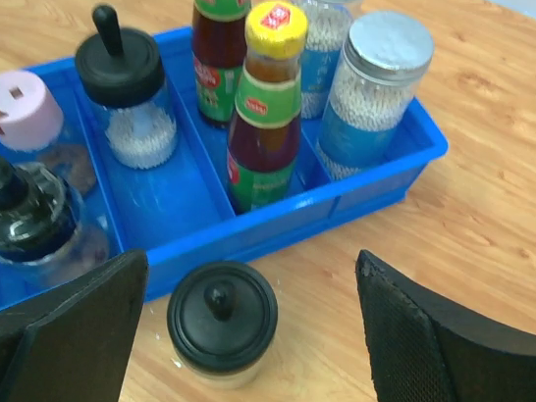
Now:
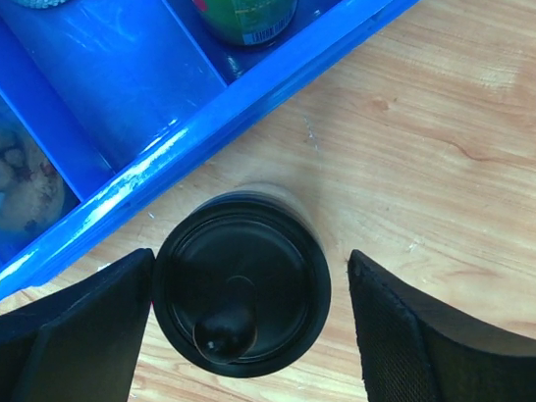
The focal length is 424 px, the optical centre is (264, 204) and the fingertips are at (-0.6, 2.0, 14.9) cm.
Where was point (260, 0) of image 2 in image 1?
[268, 182]
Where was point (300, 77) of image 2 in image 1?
[279, 240]
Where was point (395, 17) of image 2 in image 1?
[342, 222]
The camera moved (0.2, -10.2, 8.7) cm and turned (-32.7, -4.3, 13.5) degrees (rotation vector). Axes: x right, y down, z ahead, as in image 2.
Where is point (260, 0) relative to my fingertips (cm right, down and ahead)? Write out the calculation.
In image 1: (268, 182)
Lens distortion: small
Without the rotation = (268, 182) rotated by (32.7, 4.3, -13.5) degrees = (265, -103)
Shift in y = -103 - 0 = -103 px
Pixels from centre = -103 - 204 = -307 px
Depth = (focal length × move down - pixels from centre × move ahead) / shift = (424 × (-10.2) - (-307) × 8.7) / (-103) = (-4324.8 - (-2670.9)) / (-103) = -1653.9 / (-103) = 16.1 cm
Right of the camera = (x - centre x) × depth / focal length = (260 - 264) × 16.1 / 424 = -0.2 cm
Down from the camera = (y - centre y) × depth / focal length = (0 - 204) × 16.1 / 424 = -7.7 cm
Offset = (right, down, depth) - fingertips = (-0.2, -7.7, 16.1) - (-0.6, 2.0, 14.9) = (0.4, -9.7, 1.2) cm
Between the fingers? no
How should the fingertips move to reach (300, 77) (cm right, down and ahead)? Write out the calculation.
In image 1: (279, 240)
Lens distortion: small
Without the rotation = (279, 240) rotated by (32.7, 4.3, -13.5) degrees = (293, -28)
Shift in y = -28 - 77 = -105 px
Pixels from centre = -28 - 204 = -232 px
Depth = (focal length × move down - pixels from centre × move ahead) / shift = (424 × (-10.2) - (-232) × 8.7) / (-105) = (-4324.8 - (-2018.4)) / (-105) = -2306.4 / (-105) = 22.0 cm
Right of the camera = (x - centre x) × depth / focal length = (300 - 264) × 22.0 / 424 = 1.9 cm
Down from the camera = (y - centre y) × depth / focal length = (77 - 204) × 22.0 / 424 = -6.6 cm
Offset = (right, down, depth) - fingertips = (1.9, -6.6, 22.0) - (-0.6, 2.0, 14.9) = (2.5, -8.6, 7.1) cm
Between the fingers? no
